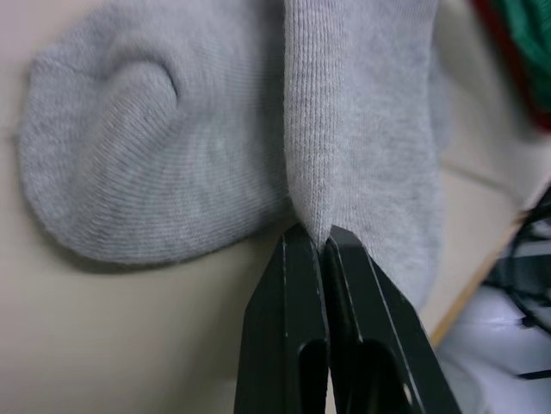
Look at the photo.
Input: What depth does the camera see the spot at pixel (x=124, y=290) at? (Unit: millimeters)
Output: 76 mm.
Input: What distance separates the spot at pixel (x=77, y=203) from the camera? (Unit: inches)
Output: 2.8 in.
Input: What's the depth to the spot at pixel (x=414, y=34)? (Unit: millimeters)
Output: 145 mm.
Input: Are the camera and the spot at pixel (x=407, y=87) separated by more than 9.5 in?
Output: Nope.
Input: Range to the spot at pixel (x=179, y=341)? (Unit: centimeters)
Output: 8.2 cm.
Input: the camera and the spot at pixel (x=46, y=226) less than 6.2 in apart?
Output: Yep.
